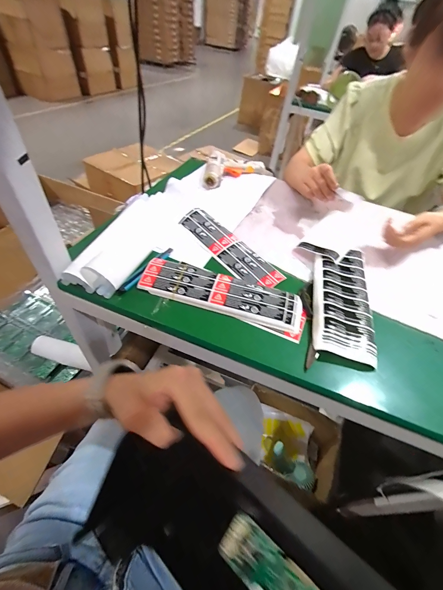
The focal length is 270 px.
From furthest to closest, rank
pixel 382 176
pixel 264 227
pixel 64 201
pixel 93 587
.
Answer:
1. pixel 64 201
2. pixel 382 176
3. pixel 264 227
4. pixel 93 587

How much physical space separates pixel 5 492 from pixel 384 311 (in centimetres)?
116.8

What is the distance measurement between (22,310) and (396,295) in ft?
3.713

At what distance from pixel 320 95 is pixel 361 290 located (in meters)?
1.739

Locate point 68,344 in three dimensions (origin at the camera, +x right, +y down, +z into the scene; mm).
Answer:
(-507, 164, 881)

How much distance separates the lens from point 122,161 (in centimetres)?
202.8

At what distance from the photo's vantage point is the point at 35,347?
33.02 inches

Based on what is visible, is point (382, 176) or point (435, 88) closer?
point (435, 88)

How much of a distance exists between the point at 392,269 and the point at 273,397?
62.9 centimetres

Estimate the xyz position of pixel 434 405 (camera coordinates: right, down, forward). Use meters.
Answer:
(0.299, 0.156, 0.373)

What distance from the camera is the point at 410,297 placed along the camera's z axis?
48.8 centimetres

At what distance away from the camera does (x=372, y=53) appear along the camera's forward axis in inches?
67.55

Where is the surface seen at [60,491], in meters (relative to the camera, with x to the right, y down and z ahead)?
(-0.255, 0.311, 0.421)

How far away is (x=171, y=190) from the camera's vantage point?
0.652 metres

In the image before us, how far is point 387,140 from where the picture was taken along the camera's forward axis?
0.714 meters

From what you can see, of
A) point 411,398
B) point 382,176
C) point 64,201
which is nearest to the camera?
point 411,398

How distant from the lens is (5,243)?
0.943 metres

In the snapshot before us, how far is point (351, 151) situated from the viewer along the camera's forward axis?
799mm

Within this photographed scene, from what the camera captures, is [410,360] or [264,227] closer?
[410,360]

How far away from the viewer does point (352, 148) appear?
0.795m

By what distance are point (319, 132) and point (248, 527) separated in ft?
2.934

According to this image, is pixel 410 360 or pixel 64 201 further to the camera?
pixel 64 201

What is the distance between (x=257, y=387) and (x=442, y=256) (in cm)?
66.9
